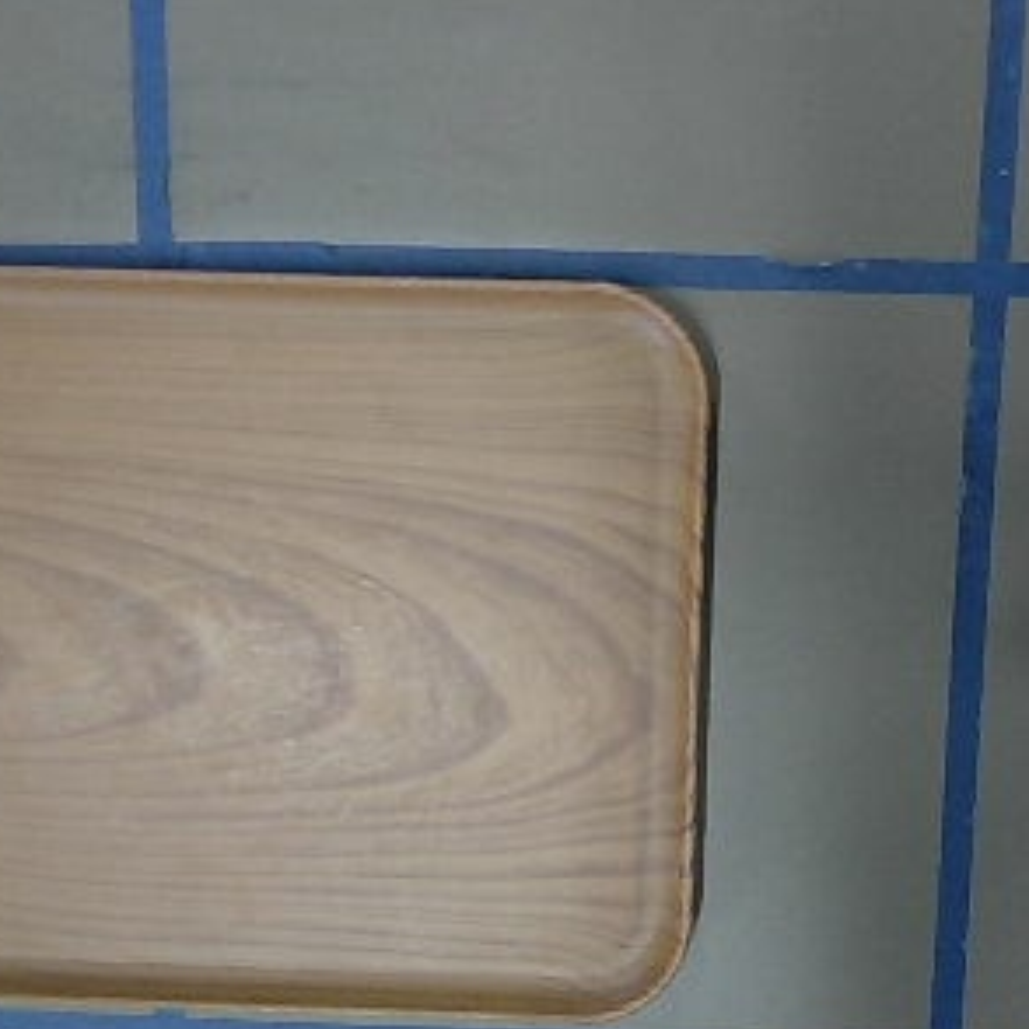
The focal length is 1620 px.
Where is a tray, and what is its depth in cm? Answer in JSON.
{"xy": [155, 638], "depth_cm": 48.9}
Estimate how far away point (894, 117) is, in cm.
46.3
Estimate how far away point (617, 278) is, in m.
0.471
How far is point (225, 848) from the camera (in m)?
0.499
